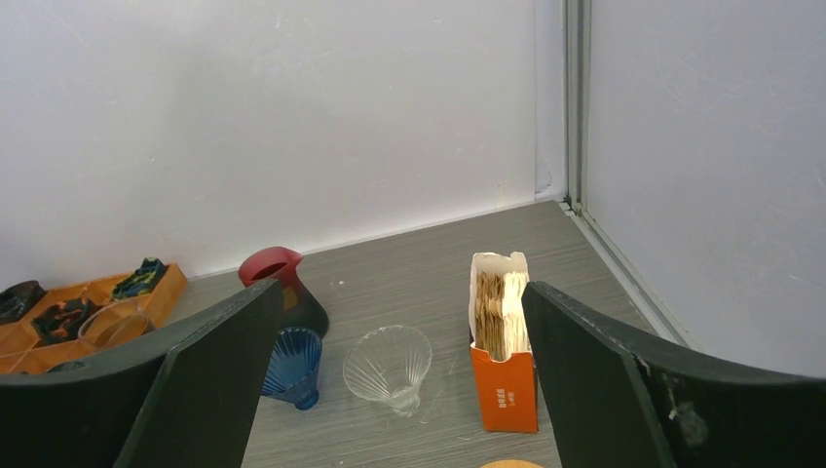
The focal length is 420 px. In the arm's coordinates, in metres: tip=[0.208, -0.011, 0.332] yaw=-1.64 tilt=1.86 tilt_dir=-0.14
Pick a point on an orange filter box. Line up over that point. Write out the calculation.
Orange filter box: at (506, 379)
Where the gripper would land: below the image
Error right in the image ~ 0.040 m
Error up in the image ~ 0.127 m
Image right, in the arm's axes = (cos(yaw), sin(yaw)) = (cos(-1.64), sin(-1.64)) = (-0.069, -0.998)
Image up, in the arm's axes = (-sin(yaw), cos(yaw)) = (0.998, -0.069)
Move = error right * image right + error up * image up = 0.040 * (-0.069, -0.998) + 0.127 * (0.998, -0.069) = (0.124, -0.049) m
Target = tip + move = (0.208, -0.011) + (0.124, -0.049) = (0.332, -0.060) m
Length of the move = sqrt(0.124**2 + (-0.049)**2) = 0.133 m
Lined up already (within 0.02 m)? 0.133 >= 0.02, so no
